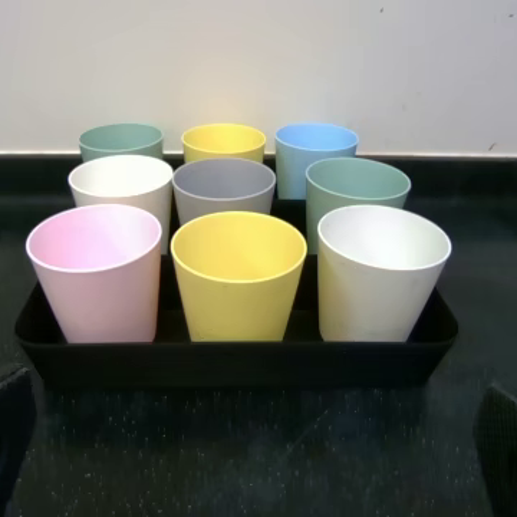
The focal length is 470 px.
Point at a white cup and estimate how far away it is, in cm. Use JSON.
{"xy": [381, 269], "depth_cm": 24.3}
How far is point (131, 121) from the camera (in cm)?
45.5
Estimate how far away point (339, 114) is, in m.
0.457
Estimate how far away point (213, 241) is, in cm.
29.0
